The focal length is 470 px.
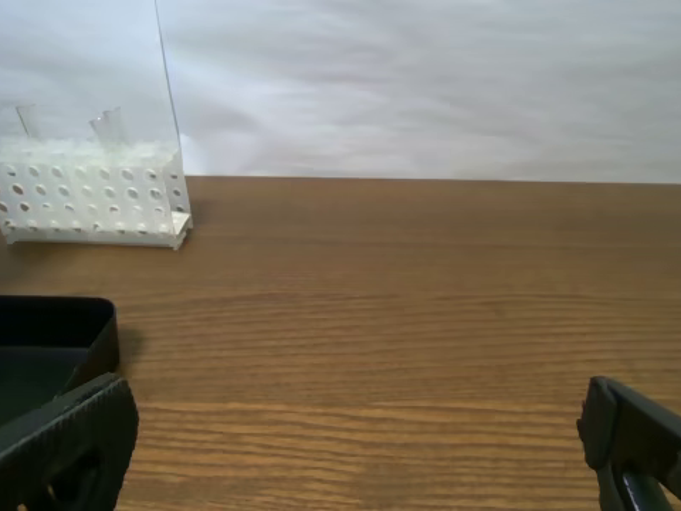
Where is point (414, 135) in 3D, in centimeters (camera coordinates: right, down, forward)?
(9.8, -15.7, 60.7)

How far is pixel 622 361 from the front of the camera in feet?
1.138

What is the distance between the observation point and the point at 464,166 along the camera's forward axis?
629 mm

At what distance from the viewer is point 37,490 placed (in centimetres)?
7.2

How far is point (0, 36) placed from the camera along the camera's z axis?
55.1 centimetres

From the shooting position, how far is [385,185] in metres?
0.621

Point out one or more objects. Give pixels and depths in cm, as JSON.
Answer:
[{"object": "rack", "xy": [84, 192], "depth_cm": 45.1}]

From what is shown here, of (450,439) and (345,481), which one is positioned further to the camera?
(450,439)

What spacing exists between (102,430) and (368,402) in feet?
0.800

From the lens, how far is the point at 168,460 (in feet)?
0.906

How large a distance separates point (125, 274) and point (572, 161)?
57.0cm

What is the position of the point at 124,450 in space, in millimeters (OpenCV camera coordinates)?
(-45, 40, 97)

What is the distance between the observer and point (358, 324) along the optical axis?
1.256 feet

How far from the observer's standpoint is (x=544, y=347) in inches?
14.19

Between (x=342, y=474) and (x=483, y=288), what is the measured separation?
227 mm

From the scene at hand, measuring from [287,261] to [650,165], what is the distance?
52.6cm

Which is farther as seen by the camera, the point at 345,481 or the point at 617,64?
the point at 617,64
